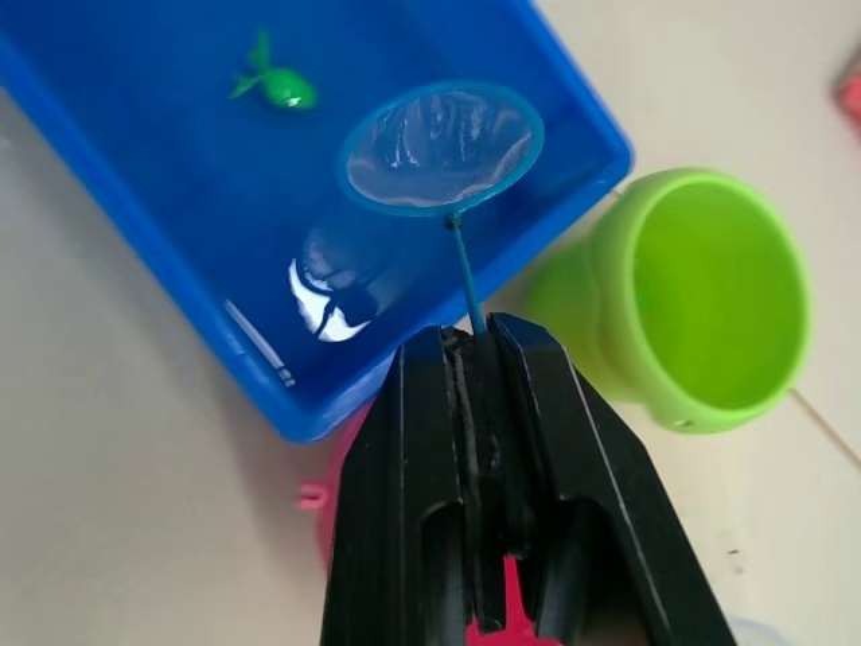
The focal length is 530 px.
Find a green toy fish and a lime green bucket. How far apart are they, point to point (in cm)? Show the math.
Green toy fish: at (288, 90), depth ≈ 23.8 cm
Lime green bucket: at (721, 308), depth ≈ 25.6 cm
Difference across the image ≈ 22.9 cm
Depth difference = 25.6 - 23.8 = 1.8 cm
Total distance = sqrt(difference across the image^2 + depth difference^2) = sqrt(22.9^2 + 1.8^2) = 23.0 cm
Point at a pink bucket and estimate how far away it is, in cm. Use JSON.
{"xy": [318, 494], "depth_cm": 22.7}
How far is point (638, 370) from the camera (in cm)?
20.3
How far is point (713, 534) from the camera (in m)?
0.312
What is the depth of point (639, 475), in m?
0.060
